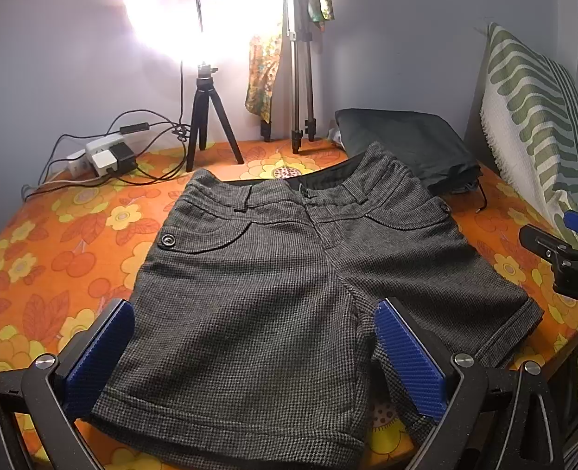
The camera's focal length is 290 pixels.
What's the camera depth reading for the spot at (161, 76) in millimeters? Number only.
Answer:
490
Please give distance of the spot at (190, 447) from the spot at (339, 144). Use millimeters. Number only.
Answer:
589
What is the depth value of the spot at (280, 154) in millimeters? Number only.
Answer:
585
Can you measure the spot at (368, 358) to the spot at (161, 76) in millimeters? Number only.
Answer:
611
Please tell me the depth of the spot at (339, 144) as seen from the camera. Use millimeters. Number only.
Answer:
595
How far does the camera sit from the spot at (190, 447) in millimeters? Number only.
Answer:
168
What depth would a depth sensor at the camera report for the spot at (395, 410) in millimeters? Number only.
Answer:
201
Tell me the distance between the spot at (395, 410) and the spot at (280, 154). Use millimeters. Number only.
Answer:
513
